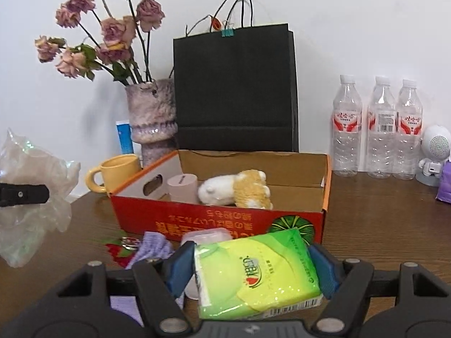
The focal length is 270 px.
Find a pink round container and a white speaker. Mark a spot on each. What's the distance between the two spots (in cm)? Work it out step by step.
Pink round container: at (183, 187), depth ~ 44.5 cm
White speaker: at (434, 155), depth ~ 48.5 cm
Gap across the image ~ 52.1 cm
Depth gap = 48.5 - 44.5 = 4.0 cm
Straight-line distance = sqrt(gap across the image**2 + depth gap**2) = sqrt(52.1**2 + 4.0**2) = 52.3 cm
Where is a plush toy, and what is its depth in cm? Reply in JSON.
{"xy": [235, 193], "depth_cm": 42.9}
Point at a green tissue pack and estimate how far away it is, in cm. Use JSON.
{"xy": [257, 275], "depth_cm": 12.1}
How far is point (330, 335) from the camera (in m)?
0.053
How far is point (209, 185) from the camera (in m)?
0.447
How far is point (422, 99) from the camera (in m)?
0.500
